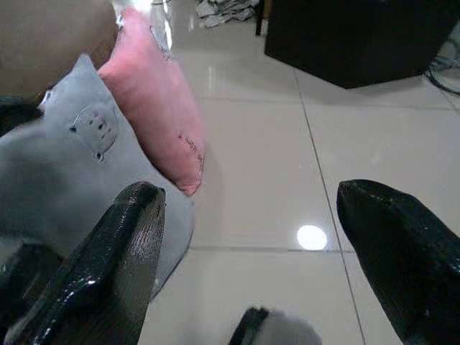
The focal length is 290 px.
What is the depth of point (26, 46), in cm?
42.3
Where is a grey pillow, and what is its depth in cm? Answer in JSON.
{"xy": [65, 165], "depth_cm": 36.5}
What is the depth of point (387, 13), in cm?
83.5
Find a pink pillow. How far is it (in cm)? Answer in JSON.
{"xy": [154, 100], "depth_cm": 53.3}
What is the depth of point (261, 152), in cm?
82.8
